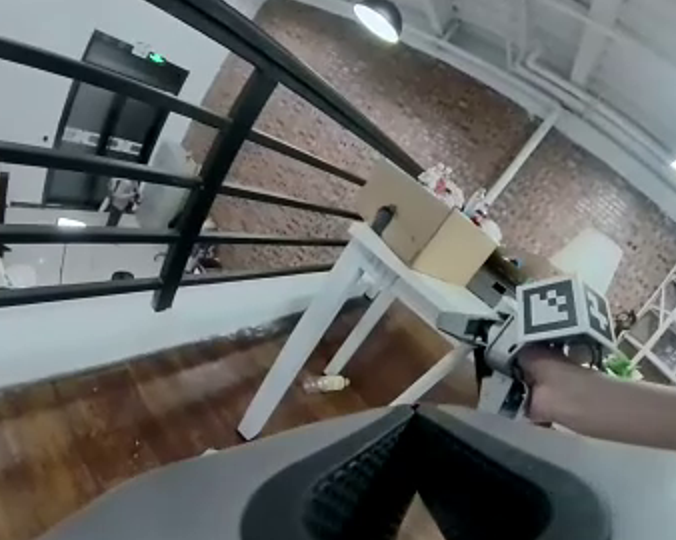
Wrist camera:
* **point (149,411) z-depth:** 801 millimeters
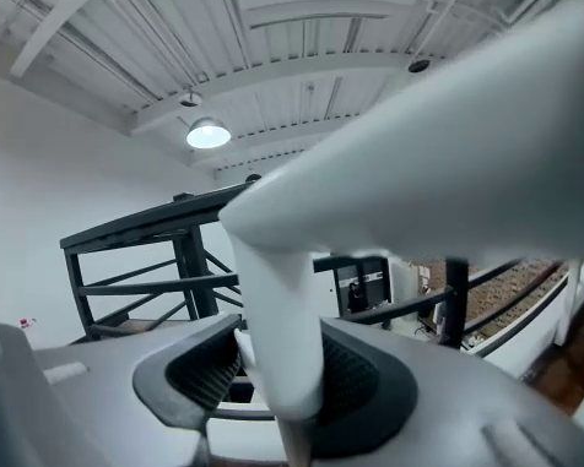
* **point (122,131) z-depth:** 1818 millimeters
